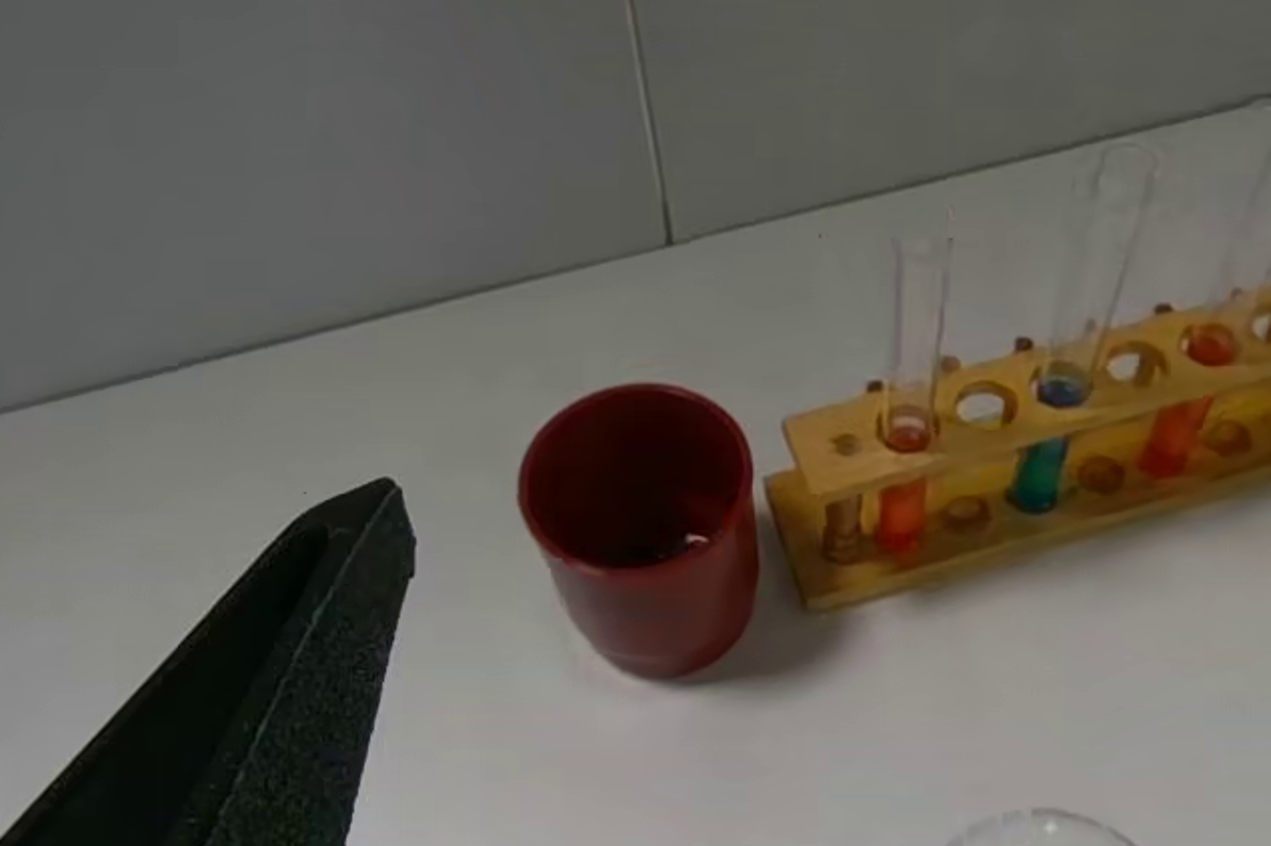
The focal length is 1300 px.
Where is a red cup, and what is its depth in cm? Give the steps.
Position in the image: (635, 501)
Endpoints: (628, 387), (648, 676)
Size in pixels = sqrt((648 - 628)^2 + (676 - 387)^2) = 290 px
Real size: about 11.0 cm
Depth = focal length * real size / size in pixels = 1300 * 11.0 / 290 = 49.3 cm
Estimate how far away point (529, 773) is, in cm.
50.0
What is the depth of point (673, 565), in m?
0.44
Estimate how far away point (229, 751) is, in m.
0.09
